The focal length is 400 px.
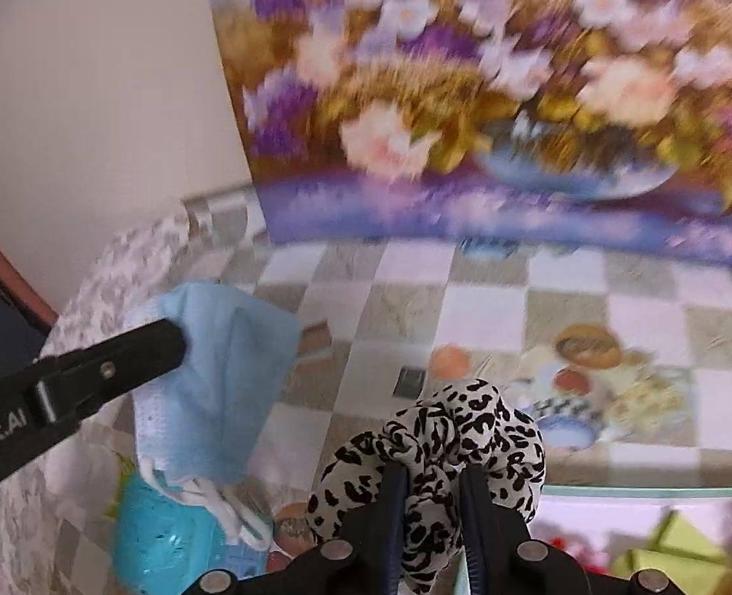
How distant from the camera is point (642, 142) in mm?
241

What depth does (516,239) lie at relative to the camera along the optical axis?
33.5 cm

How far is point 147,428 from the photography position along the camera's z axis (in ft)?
0.46

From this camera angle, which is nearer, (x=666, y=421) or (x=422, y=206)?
(x=666, y=421)

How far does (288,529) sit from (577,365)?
236 millimetres

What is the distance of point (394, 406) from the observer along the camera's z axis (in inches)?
10.80

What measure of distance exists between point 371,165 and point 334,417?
8.60 inches

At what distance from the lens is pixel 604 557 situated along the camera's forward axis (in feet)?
0.53

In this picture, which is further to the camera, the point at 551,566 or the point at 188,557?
the point at 188,557

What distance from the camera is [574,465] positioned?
0.678ft

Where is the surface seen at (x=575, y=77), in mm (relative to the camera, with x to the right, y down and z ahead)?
(146, -176, 238)

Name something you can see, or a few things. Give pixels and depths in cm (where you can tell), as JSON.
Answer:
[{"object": "lime green cloth", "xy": [674, 545], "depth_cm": 14.2}, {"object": "white tray", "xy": [681, 487]}, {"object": "leopard-print scrunchie", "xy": [454, 438], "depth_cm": 10.9}]

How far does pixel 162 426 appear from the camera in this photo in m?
0.14

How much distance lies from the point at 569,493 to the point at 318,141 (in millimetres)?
344

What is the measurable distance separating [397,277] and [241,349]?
0.22m

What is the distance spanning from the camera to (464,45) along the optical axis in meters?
0.26

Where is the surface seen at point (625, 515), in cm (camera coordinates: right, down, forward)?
(15.3, 12.5, 17.2)

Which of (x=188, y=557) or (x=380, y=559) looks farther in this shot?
(x=188, y=557)
